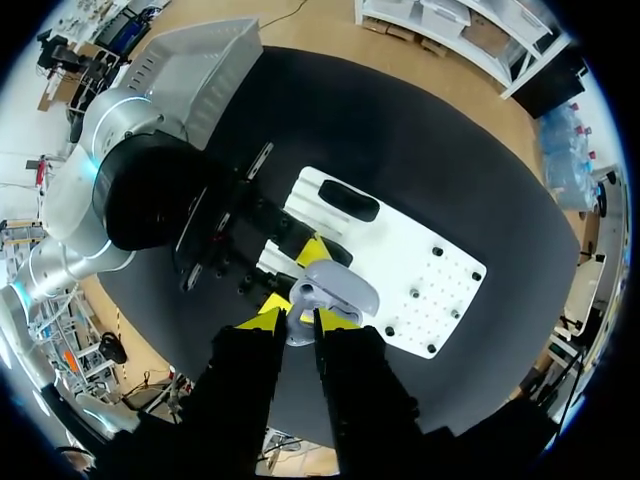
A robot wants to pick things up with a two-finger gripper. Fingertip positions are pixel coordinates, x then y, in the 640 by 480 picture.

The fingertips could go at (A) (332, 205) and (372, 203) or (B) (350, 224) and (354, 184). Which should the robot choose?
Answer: B

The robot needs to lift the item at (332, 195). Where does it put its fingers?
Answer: [[338, 220], [356, 183]]

